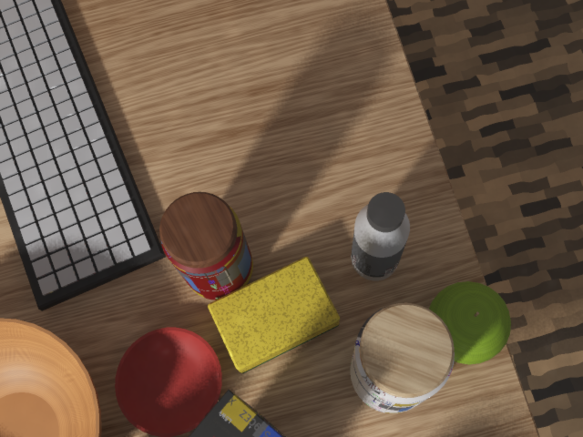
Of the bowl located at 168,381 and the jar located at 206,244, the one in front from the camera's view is the jar.
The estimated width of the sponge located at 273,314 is 7.1 cm.
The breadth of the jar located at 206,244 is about 6.4 cm.
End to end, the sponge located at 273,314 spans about 10.4 cm.
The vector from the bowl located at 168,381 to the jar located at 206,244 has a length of 16.9 cm.
